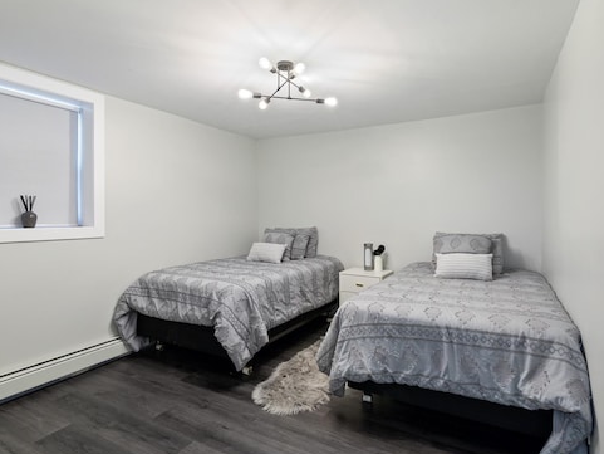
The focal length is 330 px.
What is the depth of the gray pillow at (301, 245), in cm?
428.1
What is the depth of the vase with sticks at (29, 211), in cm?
269.1
